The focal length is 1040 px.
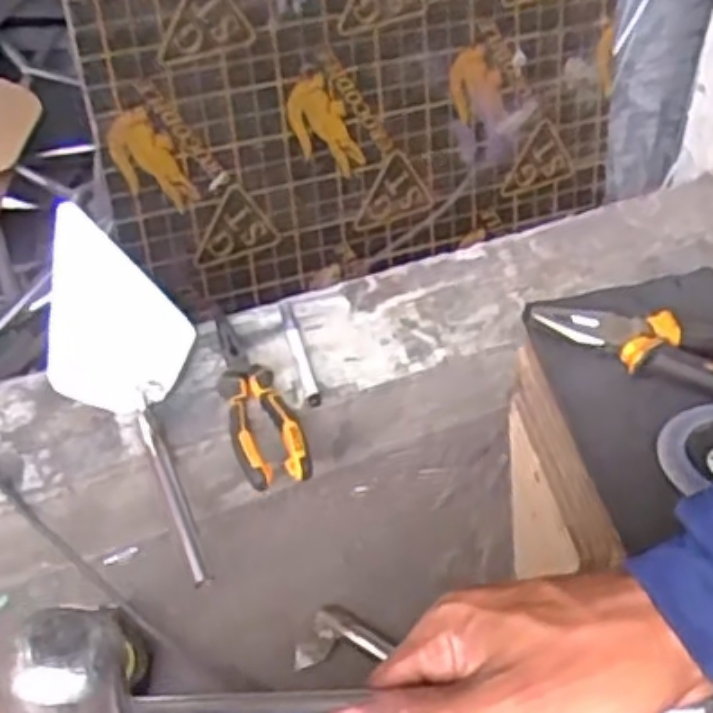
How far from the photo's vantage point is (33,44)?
1.551 m

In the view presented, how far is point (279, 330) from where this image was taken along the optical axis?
0.972m

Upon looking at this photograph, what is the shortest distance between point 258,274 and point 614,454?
53.9cm

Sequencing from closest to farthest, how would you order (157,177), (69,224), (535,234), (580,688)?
(580,688)
(69,224)
(157,177)
(535,234)

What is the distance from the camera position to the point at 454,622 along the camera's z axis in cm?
36.3

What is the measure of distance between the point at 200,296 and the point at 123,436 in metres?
0.224

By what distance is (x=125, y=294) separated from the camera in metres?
0.896

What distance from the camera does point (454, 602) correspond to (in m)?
0.366

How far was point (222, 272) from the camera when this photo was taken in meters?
1.054

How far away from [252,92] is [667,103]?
0.517 m

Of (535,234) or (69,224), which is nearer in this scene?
(69,224)

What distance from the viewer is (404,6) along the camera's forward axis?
100.0cm

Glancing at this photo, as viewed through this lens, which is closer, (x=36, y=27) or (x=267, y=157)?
(x=267, y=157)

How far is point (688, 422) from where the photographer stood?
0.600 meters

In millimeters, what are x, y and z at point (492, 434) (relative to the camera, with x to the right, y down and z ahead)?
(131, 76, 1005)

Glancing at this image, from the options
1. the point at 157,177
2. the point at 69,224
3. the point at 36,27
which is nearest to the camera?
the point at 69,224

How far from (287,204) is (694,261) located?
415mm

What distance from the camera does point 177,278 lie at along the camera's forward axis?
1.040 metres

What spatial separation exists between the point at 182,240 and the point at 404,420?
0.278 meters

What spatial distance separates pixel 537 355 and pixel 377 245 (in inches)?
19.00

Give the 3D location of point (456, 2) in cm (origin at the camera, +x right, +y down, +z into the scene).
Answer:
(9.7, -34.1, 102.5)

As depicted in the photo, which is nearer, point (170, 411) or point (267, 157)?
point (170, 411)

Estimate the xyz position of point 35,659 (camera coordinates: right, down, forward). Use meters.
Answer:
(-0.097, 0.091, 0.311)
